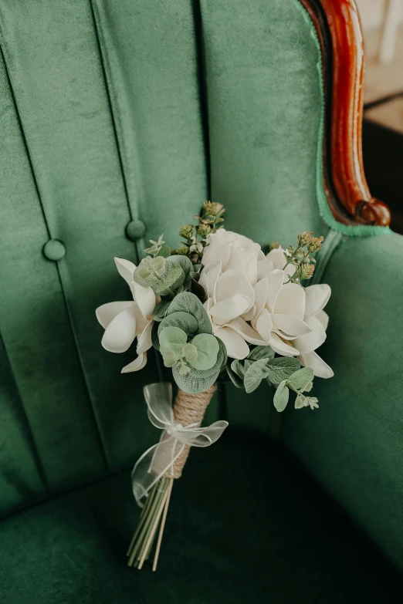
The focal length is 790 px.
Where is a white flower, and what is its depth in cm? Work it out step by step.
Pixel: (128, 319)
Opposite edges: (128, 261), (128, 372)
Span in pixels = 372 - 261 = 111 px
Real span ≈ 10.2 cm
Depth = focal length * real span / span in pixels = 790 * 10.2 / 111 = 72.6 cm
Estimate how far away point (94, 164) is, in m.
0.772
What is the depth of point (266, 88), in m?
0.780
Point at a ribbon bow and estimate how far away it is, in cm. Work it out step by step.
Pixel: (168, 439)
Opposite edges: (139, 505), (171, 386)
Span in pixels = sqrt((171 - 139)^2 + (505 - 386)^2) = 123 px
Real span ≈ 12.9 cm
Depth = focal length * real span / span in pixels = 790 * 12.9 / 123 = 82.9 cm
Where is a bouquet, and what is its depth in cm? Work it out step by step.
Pixel: (214, 340)
Opposite edges: (130, 562), (257, 244)
Span in pixels = sqrt((257 - 130)^2 + (562 - 244)^2) = 342 px
Real span ≈ 31.4 cm
Depth = focal length * real span / span in pixels = 790 * 31.4 / 342 = 72.5 cm
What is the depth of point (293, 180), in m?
0.822
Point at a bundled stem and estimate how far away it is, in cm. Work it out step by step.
Pixel: (165, 484)
Opposite edges: (136, 566), (213, 386)
Span in pixels = sqrt((213 - 136)^2 + (566 - 386)^2) = 196 px
Real span ≈ 20.4 cm
Depth = focal length * real span / span in pixels = 790 * 20.4 / 196 = 82.2 cm
